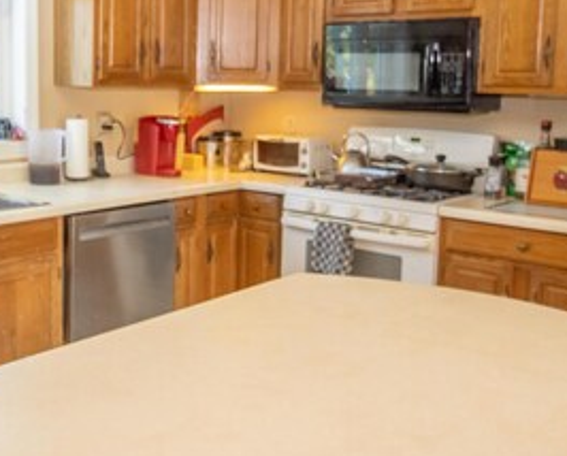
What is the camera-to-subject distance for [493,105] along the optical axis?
3.70 m

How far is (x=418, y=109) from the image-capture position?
144 inches

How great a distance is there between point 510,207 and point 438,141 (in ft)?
2.08

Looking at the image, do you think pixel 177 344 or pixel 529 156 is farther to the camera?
pixel 529 156

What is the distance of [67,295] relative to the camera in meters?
3.11

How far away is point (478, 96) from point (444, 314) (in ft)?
6.68

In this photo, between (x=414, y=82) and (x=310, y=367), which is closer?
(x=310, y=367)

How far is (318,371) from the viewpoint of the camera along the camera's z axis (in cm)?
142

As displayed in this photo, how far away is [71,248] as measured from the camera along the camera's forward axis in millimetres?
3070

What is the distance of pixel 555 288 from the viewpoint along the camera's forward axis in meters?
3.14

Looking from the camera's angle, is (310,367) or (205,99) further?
(205,99)

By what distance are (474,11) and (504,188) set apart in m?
0.82

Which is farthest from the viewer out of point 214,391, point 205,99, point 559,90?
point 205,99

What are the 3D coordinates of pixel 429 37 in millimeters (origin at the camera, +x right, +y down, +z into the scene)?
(655, -879, 3565)

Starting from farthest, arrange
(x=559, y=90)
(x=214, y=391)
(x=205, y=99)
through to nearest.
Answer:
(x=205, y=99), (x=559, y=90), (x=214, y=391)

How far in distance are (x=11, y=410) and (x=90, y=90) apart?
2.91m

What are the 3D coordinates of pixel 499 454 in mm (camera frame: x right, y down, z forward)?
(295, 314, 1158)

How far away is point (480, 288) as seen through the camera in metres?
3.30

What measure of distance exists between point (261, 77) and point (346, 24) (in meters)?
0.56

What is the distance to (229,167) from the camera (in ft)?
14.3

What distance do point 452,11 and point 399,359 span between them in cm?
247

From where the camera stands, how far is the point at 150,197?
11.1 ft

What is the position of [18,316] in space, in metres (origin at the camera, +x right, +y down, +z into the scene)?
(-1.04, 0.35, 2.91)
